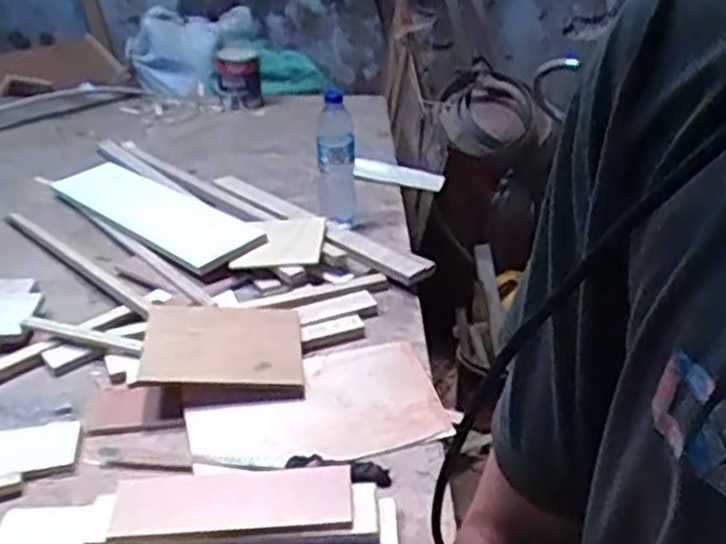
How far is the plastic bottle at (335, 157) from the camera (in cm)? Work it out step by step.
Endpoints: (333, 87), (336, 223)
Actual size ≈ 23.1 cm
Size in the image = √((336 − 333)² + (223 − 87)²) = 136 px
Focal length ≈ 770 px
Distance = focal length × actual size ÷ size in the image = 770 × 23.1 ÷ 136 = 130.8 cm
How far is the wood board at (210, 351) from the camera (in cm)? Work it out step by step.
Endpoints: (142, 343), (301, 348)
Actual size ≈ 20.7 cm
Size in the image = √((301 − 142)² + (348 − 343)²) = 159 px
Distance = focal length × actual size ÷ size in the image = 770 × 20.7 ÷ 159 = 100.2 cm
